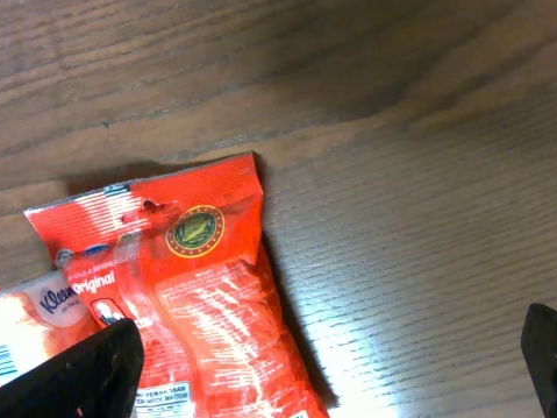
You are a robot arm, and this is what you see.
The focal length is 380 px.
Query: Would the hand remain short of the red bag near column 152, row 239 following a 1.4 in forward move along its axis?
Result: Yes
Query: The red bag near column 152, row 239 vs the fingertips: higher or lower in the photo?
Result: Higher
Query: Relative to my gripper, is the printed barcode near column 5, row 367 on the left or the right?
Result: left
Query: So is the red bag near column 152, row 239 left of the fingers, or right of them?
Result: left
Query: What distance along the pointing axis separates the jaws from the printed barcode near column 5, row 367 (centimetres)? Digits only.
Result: 4.5
